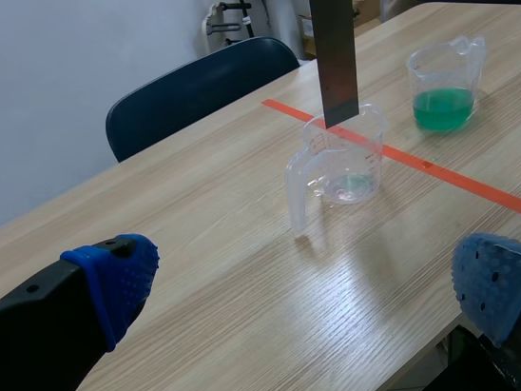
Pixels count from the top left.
The real-world width of the green liquid is close to 0.07 metres.
Along the camera's viewing axis, the green liquid is 0.48 metres out.
